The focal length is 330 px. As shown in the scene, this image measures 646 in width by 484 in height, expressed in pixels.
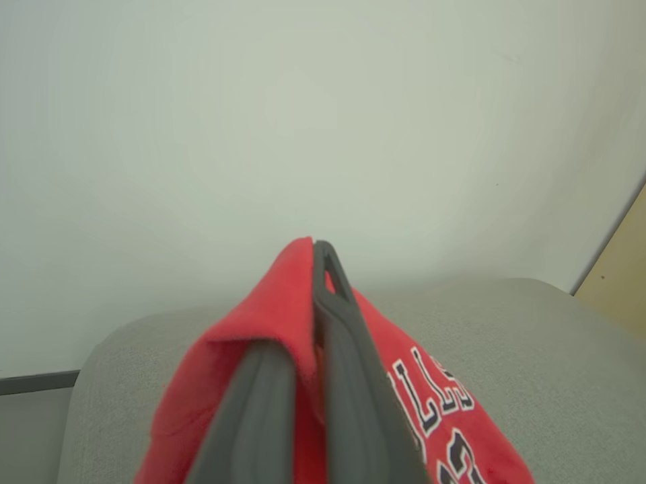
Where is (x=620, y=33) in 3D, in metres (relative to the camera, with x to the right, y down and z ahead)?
(0.604, -0.424, 0.723)

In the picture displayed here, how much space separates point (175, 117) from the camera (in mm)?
528

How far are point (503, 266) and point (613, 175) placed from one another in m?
0.359

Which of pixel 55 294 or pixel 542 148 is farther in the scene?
pixel 542 148

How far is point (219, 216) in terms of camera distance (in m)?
0.628

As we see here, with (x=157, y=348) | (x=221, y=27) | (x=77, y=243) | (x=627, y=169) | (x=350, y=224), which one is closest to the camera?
(x=157, y=348)

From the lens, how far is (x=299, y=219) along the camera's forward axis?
68.8 cm

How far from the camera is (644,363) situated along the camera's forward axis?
56.6 centimetres

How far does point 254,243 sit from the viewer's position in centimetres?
68.1

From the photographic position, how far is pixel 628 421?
1.443ft

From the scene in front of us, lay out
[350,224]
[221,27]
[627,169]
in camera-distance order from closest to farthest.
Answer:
[221,27] → [350,224] → [627,169]

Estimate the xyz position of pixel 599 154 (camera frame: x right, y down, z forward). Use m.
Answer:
(0.678, -0.214, 0.869)

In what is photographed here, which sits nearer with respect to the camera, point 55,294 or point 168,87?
point 168,87

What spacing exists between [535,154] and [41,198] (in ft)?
3.250

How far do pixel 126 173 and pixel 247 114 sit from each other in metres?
0.224

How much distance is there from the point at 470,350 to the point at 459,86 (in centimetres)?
48.0

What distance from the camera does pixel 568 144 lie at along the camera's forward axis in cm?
82.2

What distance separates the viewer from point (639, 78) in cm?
79.7

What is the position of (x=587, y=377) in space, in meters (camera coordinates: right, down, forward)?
(0.395, 0.203, 0.503)

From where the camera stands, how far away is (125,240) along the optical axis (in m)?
0.590

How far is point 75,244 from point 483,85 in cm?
81.2

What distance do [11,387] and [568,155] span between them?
135.4 centimetres

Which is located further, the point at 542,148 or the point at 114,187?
the point at 542,148
